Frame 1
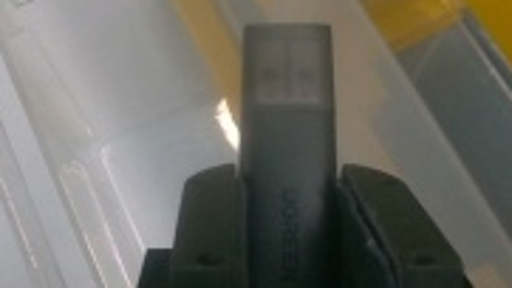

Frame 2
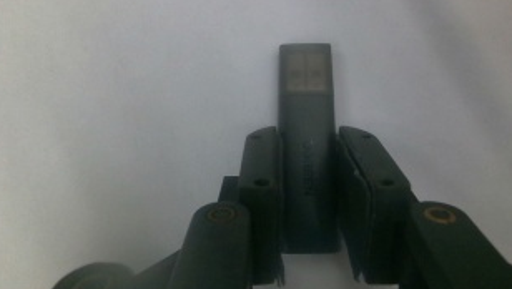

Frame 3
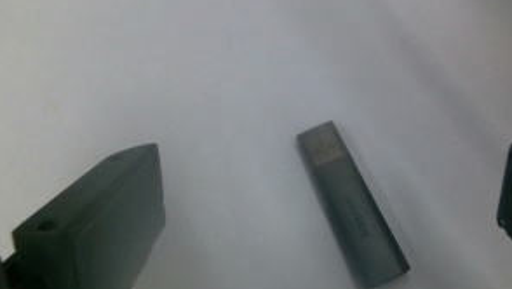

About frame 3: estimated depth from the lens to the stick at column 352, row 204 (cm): 13.5
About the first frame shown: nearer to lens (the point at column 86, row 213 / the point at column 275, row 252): point at column 275, row 252
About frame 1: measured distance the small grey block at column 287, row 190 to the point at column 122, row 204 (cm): 21.4
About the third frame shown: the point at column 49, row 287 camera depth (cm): 6.3
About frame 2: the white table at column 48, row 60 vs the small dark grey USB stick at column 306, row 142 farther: white table
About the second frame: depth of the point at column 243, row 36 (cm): 11.5
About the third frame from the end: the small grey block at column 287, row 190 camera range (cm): 10.8
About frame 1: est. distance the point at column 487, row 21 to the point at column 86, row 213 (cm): 23.4
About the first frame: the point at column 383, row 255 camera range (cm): 7.9
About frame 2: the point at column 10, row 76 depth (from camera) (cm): 12.3
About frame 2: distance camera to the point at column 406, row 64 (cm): 10.9
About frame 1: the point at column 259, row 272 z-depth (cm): 10.1
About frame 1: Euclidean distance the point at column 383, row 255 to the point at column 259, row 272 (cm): 2.8
